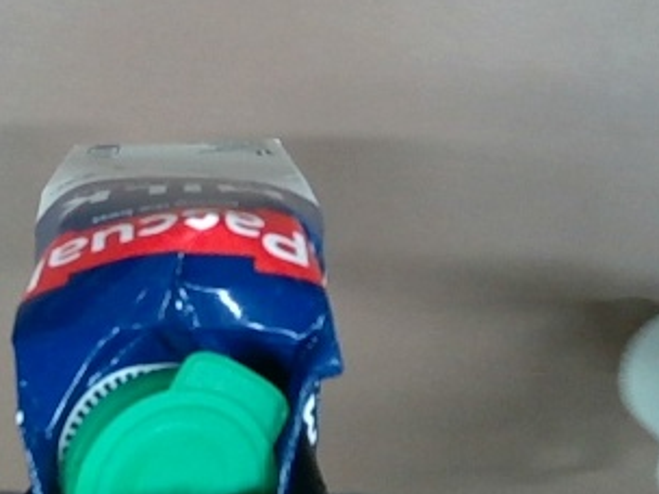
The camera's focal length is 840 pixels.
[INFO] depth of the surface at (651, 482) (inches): 21.7
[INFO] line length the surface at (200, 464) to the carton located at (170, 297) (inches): 1.0
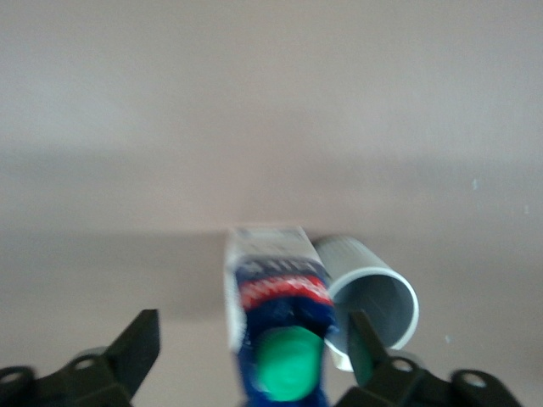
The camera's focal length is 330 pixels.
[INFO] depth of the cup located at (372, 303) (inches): 13.3
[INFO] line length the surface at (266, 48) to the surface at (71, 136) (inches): 8.1
